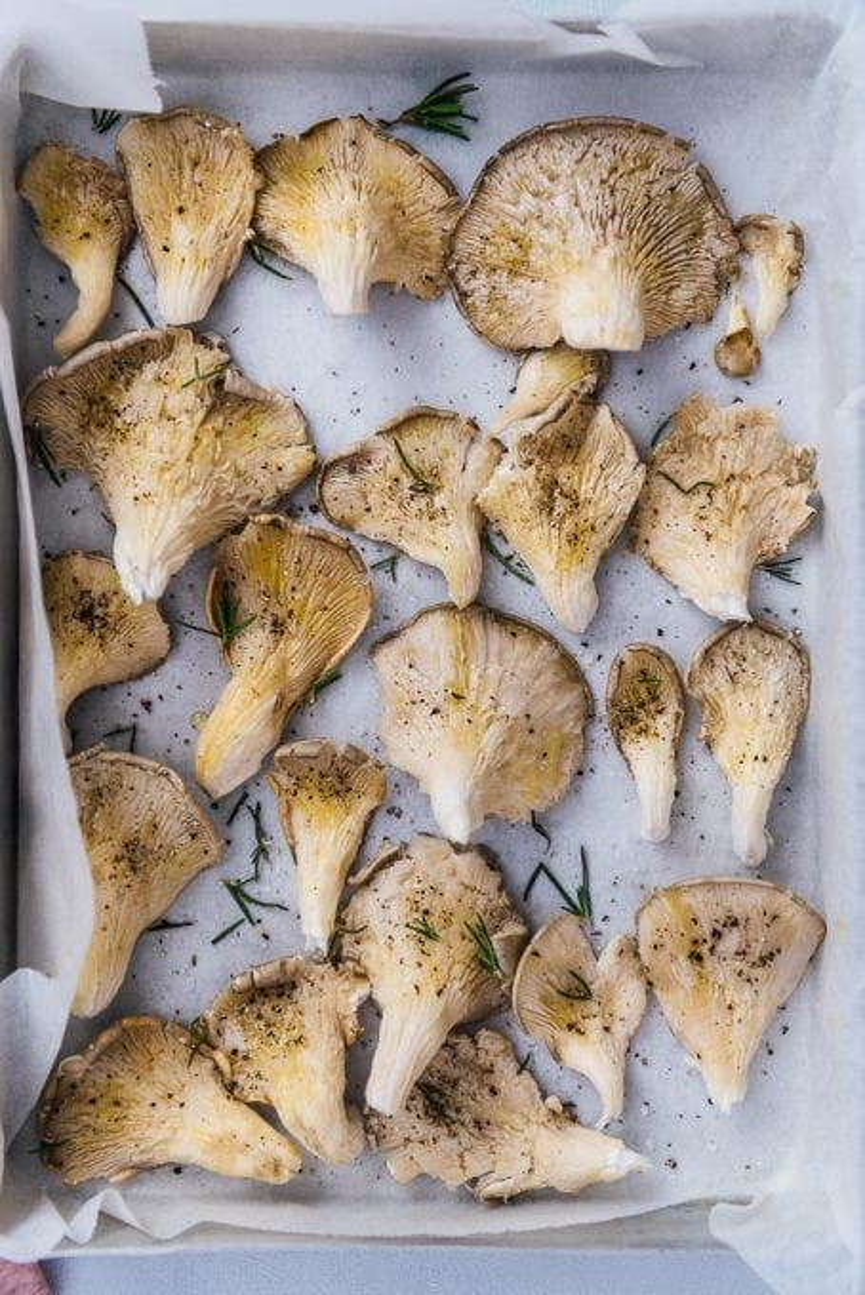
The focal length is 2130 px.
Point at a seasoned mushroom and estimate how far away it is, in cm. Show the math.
Position in the image: (170, 442)
Edge pixels: (40, 374), (273, 499)
Apparent span = sqrt((273 - 40)^2 + (499 - 374)^2) = 264 px
Actual span ≈ 7.8 cm
Depth = focal length * actual span / apparent span = 2130 * 7.8 / 264 = 62.9 cm
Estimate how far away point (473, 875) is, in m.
0.633
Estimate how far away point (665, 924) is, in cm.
63.3
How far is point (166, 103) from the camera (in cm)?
63.2
